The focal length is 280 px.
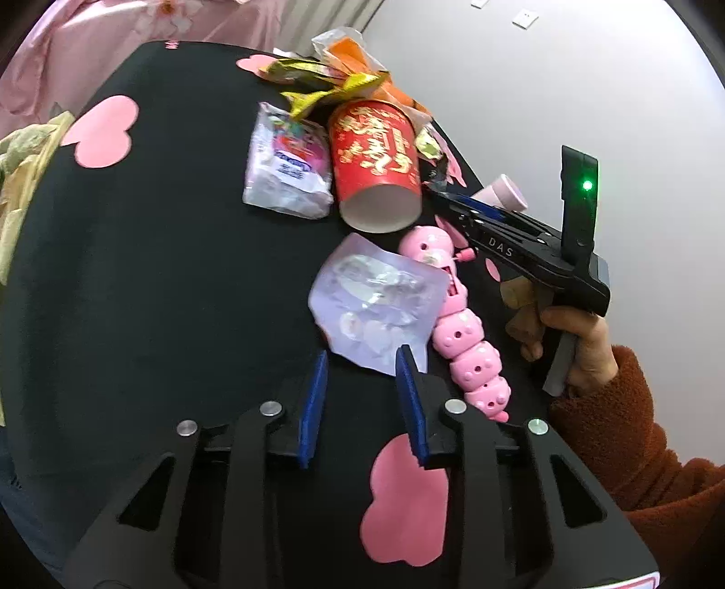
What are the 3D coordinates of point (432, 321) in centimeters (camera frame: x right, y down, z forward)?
(4.4, 1.9, 16.3)

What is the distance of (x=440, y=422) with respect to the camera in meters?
0.073

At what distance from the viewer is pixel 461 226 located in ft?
0.755

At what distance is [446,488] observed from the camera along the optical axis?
12.8cm

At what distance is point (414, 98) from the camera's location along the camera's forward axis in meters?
1.052

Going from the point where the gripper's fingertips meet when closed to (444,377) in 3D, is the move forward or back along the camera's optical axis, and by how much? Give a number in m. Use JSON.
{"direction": "forward", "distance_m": 0.036}

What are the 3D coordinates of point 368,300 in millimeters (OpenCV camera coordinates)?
(5, 6, 157)

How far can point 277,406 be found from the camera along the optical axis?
0.252 feet

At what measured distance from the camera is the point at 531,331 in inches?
8.38

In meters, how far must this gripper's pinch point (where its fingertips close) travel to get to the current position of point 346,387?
0.015

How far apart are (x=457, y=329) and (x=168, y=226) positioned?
17.3cm

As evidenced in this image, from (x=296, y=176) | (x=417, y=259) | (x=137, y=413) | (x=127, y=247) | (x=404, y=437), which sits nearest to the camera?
(x=137, y=413)

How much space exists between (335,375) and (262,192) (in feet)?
0.348

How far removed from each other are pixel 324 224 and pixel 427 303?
0.081 metres

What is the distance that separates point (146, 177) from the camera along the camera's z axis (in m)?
0.115

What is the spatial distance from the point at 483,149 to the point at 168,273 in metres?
0.961

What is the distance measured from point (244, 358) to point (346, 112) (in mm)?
172

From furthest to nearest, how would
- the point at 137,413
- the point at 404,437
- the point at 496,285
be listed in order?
the point at 496,285 → the point at 404,437 → the point at 137,413

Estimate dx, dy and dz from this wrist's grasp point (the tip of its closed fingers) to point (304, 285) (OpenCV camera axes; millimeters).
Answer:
(-29, -37, 15)

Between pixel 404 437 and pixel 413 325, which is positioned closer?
pixel 404 437

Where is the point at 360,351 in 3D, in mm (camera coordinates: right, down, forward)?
(1, 32, 142)

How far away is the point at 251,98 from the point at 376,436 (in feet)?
0.912

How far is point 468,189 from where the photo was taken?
357 mm

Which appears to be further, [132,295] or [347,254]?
[347,254]

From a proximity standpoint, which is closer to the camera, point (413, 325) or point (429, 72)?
point (413, 325)

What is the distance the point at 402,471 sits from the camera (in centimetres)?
12.2

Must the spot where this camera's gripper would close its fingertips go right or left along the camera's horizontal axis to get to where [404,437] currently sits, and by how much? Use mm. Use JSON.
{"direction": "right", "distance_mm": 24}
